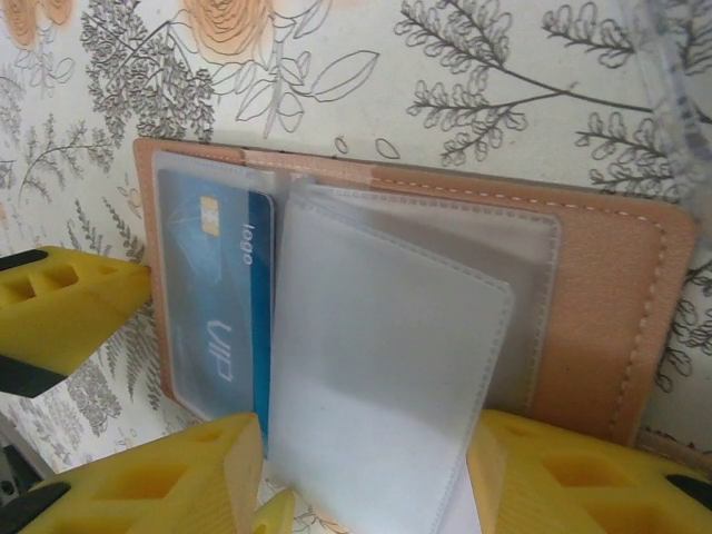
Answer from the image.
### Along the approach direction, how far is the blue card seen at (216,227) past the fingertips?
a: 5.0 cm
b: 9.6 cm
a

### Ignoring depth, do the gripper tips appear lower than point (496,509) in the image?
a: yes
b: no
b

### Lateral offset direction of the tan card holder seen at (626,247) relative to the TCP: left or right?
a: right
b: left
a

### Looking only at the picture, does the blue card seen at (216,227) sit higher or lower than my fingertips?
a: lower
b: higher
b

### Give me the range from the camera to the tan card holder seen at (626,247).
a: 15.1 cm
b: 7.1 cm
b

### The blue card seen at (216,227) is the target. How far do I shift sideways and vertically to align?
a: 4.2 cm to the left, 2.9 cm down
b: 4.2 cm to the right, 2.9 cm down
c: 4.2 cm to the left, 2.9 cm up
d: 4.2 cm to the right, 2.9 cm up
c

